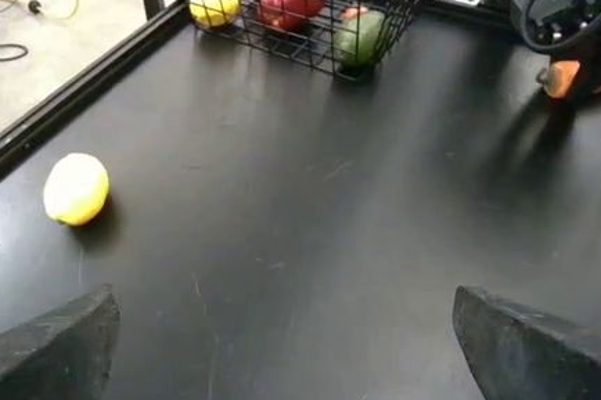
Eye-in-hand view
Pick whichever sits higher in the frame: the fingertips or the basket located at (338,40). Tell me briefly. The basket located at (338,40) is higher in the frame.
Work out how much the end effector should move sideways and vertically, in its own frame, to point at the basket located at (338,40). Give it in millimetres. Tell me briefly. Move the gripper 85mm to the right and 78mm up.
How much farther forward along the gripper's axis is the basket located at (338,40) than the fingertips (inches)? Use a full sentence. The approach-axis offset between the TCP and the basket located at (338,40) is 16.7in.
